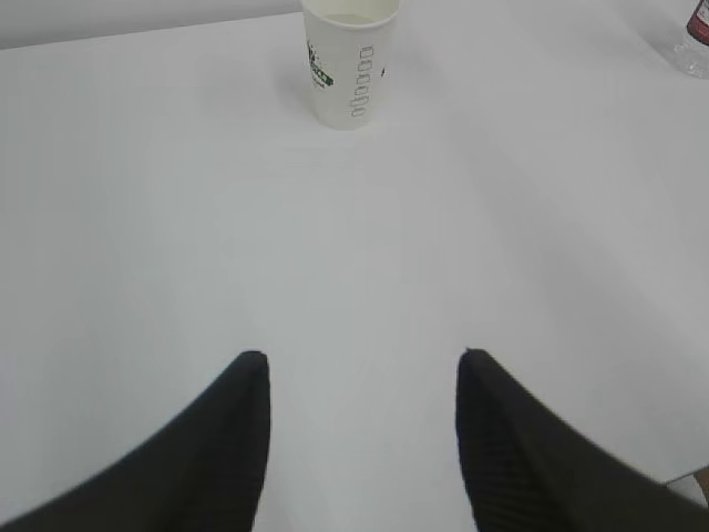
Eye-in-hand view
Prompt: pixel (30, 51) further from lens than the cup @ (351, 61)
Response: yes

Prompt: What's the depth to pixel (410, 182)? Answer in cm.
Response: Roughly 48.2 centimetres from the viewpoint.

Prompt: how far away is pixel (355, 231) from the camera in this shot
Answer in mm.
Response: Roughly 445 millimetres from the viewpoint.

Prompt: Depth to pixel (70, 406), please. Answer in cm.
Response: I'd estimate 34.8 centimetres.

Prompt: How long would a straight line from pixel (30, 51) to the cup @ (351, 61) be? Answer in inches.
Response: About 14.3 inches.

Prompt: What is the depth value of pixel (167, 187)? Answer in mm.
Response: That's 466 millimetres.

